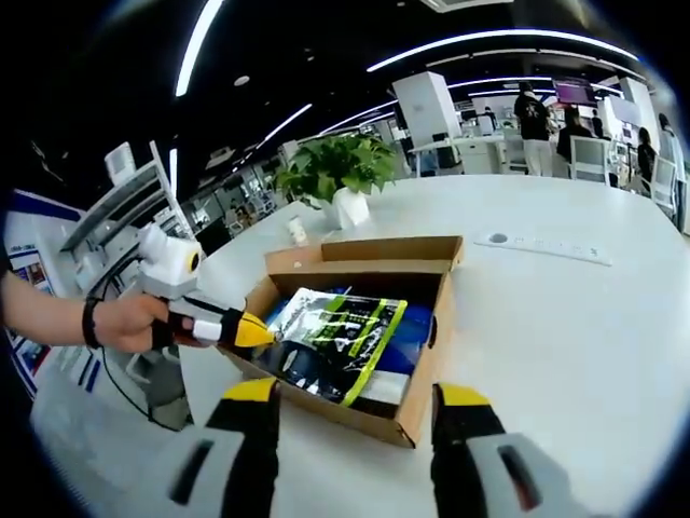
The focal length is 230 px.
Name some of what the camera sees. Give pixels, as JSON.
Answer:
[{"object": "shoe box", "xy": [347, 414]}, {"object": "white table", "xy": [561, 324]}]

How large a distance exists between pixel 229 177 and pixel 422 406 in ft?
22.39

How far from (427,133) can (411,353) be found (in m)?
5.73

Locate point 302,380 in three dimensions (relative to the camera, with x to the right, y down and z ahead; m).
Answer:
(-0.049, 0.096, 0.194)

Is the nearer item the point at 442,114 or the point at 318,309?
the point at 318,309

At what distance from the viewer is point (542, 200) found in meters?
0.45

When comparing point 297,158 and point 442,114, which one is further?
point 442,114

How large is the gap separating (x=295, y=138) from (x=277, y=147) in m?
0.59

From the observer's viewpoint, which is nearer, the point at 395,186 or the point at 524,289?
the point at 524,289

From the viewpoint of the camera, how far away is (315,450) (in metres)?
0.19

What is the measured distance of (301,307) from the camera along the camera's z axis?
0.28 m

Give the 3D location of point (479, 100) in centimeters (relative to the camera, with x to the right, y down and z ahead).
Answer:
(335.9, -477.8, 403.3)

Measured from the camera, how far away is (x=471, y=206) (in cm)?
54.5

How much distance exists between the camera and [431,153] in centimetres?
381.7

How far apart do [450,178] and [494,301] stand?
2.586ft

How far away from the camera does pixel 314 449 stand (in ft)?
0.61

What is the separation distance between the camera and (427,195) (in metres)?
0.74

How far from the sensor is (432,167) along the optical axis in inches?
154.78
